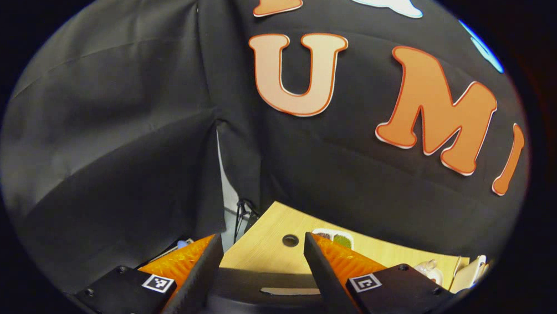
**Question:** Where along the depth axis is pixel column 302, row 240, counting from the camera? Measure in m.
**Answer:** The camera is 0.526 metres from pixel column 302, row 240.

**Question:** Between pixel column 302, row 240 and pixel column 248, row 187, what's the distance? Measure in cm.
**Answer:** About 58.4 centimetres.

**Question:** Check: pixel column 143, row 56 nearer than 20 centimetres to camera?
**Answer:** No.

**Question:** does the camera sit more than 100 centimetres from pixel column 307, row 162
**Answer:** No.

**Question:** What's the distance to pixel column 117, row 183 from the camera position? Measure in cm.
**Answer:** Depth: 40.0 centimetres.

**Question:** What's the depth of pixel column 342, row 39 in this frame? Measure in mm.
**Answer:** Approximately 358 millimetres.

